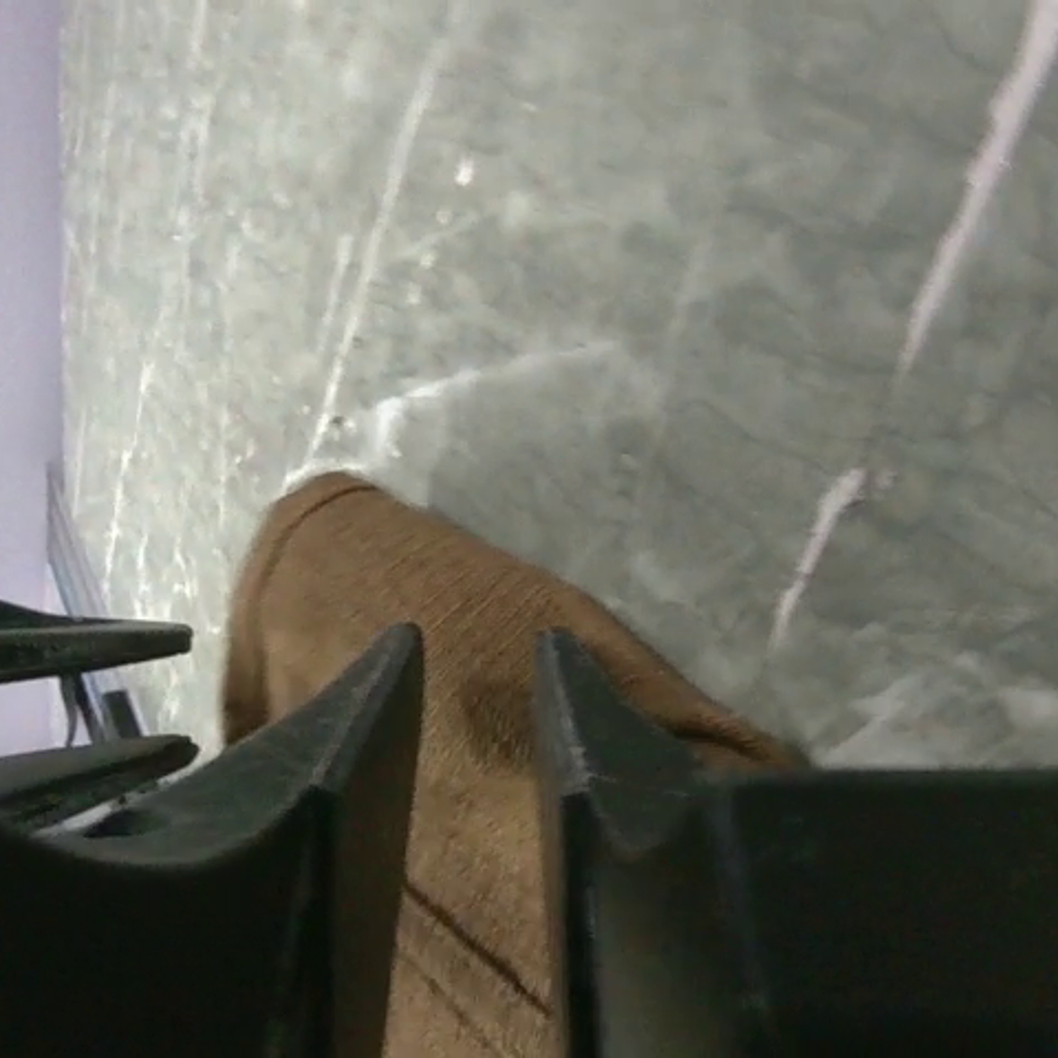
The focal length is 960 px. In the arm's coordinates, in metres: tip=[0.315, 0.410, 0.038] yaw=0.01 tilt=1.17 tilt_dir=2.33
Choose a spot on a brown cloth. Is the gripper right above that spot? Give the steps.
Brown cloth: at (364, 563)
Going straight down, the gripper lands at: (540, 635)
Error right in the picture ≈ -0.044 m
Error up in the picture ≈ 0.006 m
Picture right, in the arm's axes = (cos(yaw), sin(yaw)) = (cos(0.01), sin(0.01)) = (1.000, 0.010)
Picture up, in the arm's axes = (-sin(yaw), cos(yaw)) = (-0.010, 1.000)
Move = error right × picture right + error up × picture up = -0.044 × (1.000, 0.010) + 0.006 × (-0.010, 1.000) = (-0.044, 0.006) m
New position = tip + move = (0.315, 0.410) + (-0.044, 0.006) = (0.271, 0.416) m
Distance to move = √((-0.044)² + 0.006²) = 0.044 m
Lined up (within 0.02 m)? 0.044 ≥ 0.02, so no
